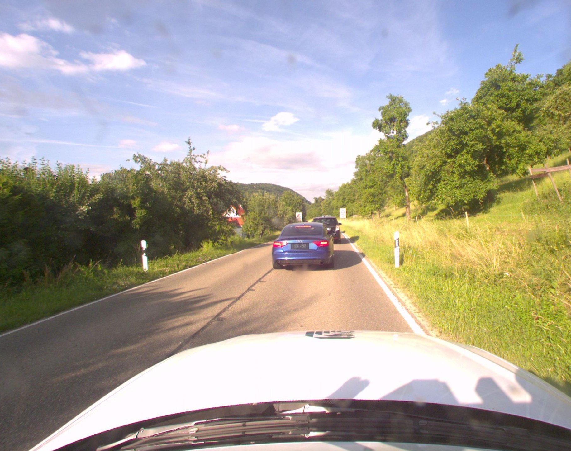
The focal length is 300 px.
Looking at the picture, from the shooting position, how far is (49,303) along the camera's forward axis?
6434 mm

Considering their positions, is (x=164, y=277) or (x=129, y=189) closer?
(x=164, y=277)

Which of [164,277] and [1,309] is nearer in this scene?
[1,309]

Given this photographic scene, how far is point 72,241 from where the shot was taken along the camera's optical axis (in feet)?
39.6

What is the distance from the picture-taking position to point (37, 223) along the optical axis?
35.5 ft

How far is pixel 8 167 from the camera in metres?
11.7

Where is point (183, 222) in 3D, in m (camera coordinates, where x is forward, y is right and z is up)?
(22.08, -6.91, 0.24)

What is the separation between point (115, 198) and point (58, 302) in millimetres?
7564

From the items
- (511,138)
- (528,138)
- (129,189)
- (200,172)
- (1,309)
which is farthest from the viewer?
(200,172)

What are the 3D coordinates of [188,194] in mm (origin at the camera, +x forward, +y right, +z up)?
(19401, -5730, 1880)

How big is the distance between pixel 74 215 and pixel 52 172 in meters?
1.75

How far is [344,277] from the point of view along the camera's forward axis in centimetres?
749

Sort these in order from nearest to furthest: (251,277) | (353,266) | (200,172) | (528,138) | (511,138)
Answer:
1. (251,277)
2. (353,266)
3. (528,138)
4. (511,138)
5. (200,172)

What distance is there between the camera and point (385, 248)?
11.2m

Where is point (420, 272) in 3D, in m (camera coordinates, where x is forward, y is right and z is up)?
(7.06, 3.32, -1.14)

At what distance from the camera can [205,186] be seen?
69.3 feet

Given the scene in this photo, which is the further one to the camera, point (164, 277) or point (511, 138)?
point (511, 138)

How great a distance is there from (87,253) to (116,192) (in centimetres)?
283

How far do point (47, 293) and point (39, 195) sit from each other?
5011 millimetres

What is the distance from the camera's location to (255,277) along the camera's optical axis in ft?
26.4

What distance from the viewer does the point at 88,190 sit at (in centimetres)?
1258

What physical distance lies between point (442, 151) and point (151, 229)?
16.1 meters

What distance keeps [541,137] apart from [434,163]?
619 centimetres
